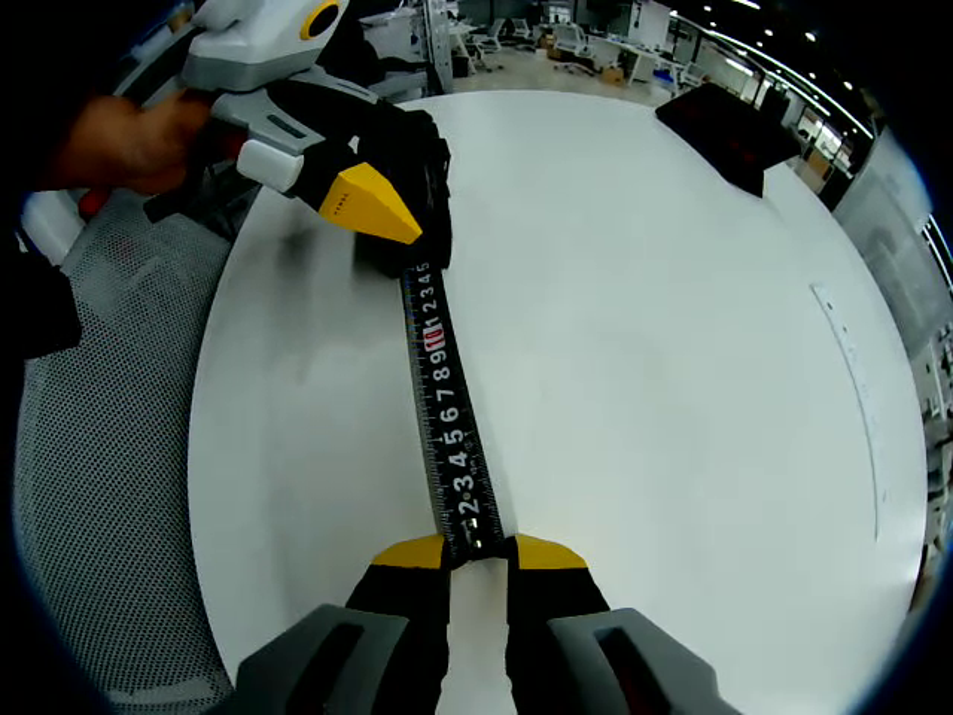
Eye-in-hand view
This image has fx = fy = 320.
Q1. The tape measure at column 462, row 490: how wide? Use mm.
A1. That'd be about 22 mm.

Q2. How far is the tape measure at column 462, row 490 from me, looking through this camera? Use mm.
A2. About 111 mm from the camera.

